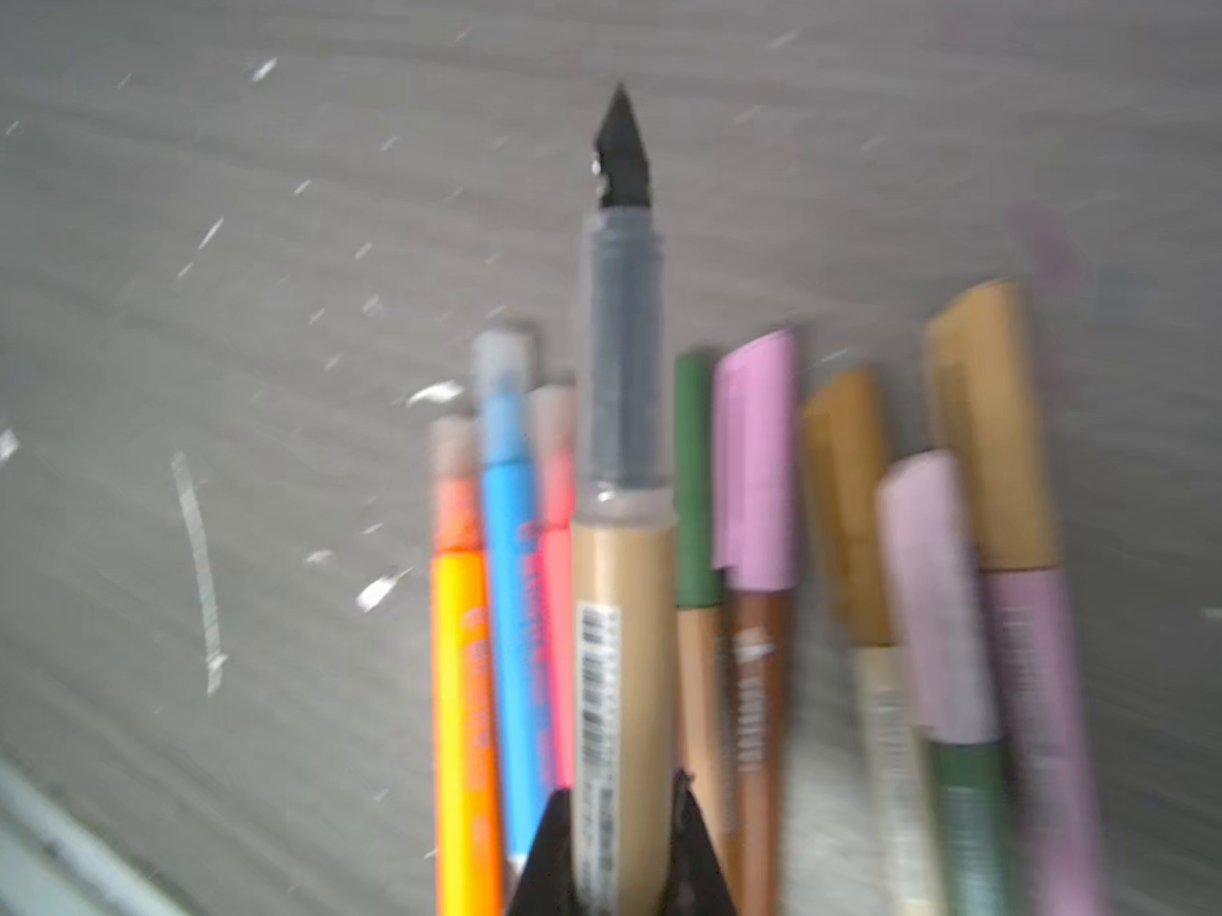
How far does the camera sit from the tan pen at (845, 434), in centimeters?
15.2
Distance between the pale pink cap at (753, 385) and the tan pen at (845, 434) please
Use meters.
0.024
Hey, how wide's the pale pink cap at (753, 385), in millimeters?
19
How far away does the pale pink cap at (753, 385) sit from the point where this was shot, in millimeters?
158
